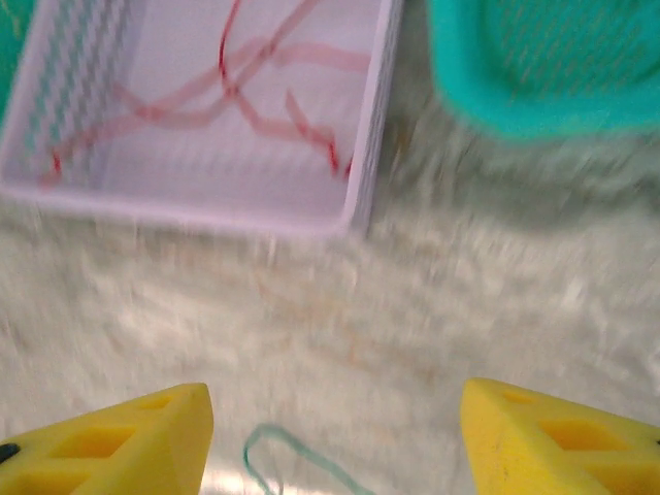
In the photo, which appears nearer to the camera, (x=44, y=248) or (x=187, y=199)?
(x=187, y=199)

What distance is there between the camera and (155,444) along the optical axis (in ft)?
0.22

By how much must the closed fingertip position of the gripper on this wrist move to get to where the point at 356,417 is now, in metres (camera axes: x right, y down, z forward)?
(0.015, 0.074, 0.167)

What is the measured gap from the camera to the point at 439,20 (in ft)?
0.58

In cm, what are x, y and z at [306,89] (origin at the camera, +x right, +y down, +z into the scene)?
(-1.9, -12.1, 30.6)

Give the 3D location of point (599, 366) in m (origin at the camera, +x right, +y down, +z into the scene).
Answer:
(0.154, 0.068, 0.230)

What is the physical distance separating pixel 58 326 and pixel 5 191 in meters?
0.13

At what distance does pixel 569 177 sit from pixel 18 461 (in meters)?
0.28

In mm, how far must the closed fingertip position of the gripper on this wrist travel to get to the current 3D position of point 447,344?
177

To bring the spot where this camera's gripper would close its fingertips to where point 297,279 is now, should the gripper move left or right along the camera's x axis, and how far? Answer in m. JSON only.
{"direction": "left", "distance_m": 0.025}

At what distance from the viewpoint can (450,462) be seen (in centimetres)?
24.2

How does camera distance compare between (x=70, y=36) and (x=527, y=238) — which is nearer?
(x=527, y=238)

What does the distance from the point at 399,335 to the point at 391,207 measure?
0.282ft

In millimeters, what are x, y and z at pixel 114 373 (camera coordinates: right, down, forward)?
(-170, 99, 313)

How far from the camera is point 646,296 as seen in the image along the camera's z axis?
22.9cm

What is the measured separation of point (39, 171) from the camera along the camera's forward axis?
29.1cm

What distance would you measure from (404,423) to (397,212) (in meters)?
0.14

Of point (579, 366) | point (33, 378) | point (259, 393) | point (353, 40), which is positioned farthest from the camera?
point (33, 378)

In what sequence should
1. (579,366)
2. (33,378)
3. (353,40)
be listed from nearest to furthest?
1. (579,366)
2. (353,40)
3. (33,378)

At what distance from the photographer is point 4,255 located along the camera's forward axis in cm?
36.4

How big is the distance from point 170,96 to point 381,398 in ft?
0.96

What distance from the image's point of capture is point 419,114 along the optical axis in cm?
28.3

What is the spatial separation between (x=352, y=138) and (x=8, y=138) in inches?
9.25

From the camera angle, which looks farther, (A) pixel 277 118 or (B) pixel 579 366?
(A) pixel 277 118

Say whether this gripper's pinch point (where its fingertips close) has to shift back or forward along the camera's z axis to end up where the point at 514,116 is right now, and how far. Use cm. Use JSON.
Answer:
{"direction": "forward", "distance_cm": 6.9}

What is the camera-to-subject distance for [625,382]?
0.739 ft

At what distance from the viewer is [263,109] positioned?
31.4 centimetres
